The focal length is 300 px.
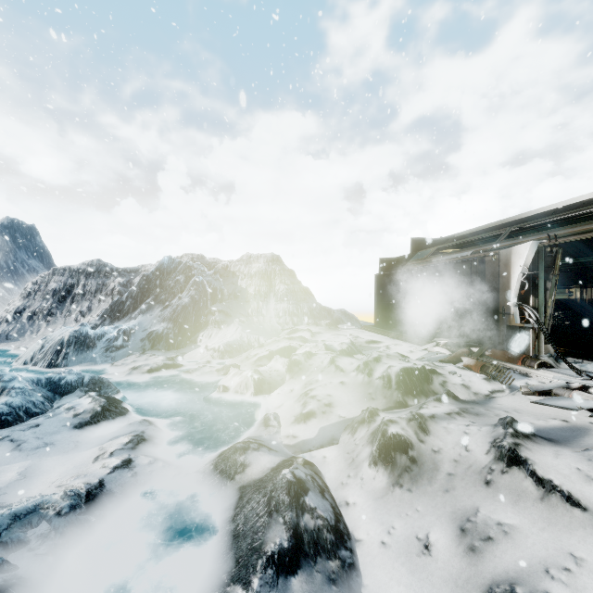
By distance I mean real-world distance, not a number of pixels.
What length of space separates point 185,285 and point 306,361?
12.0 meters

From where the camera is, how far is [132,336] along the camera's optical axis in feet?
45.2

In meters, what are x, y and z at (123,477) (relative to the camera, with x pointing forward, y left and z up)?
(4.32, 2.52, -2.64)

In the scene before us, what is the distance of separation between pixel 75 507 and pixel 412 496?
13.4 ft

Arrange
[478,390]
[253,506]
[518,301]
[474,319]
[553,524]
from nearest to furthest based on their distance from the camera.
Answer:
[553,524] < [253,506] < [478,390] < [518,301] < [474,319]

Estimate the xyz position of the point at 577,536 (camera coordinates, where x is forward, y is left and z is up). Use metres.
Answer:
(2.48, -2.35, -2.00)

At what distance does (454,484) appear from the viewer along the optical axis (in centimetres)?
335

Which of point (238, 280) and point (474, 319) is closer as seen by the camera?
point (474, 319)

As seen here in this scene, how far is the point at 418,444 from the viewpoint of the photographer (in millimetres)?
3895

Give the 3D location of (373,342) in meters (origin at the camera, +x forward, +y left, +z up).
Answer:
(11.14, -2.91, -1.72)

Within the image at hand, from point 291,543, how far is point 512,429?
2.81m

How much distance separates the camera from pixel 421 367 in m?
6.12

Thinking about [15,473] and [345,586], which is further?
[15,473]

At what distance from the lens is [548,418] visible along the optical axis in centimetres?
459

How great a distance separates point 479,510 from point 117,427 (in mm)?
6414

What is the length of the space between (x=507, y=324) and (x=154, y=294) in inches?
662

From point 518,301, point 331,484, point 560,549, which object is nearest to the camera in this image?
point 560,549

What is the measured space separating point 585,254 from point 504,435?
1321 cm

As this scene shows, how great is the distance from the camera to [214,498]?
4.05m

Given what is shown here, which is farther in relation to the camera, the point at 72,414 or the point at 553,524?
the point at 72,414

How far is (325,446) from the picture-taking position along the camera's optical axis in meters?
5.04

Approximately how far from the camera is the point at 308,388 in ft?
23.6

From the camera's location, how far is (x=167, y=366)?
10.7 meters
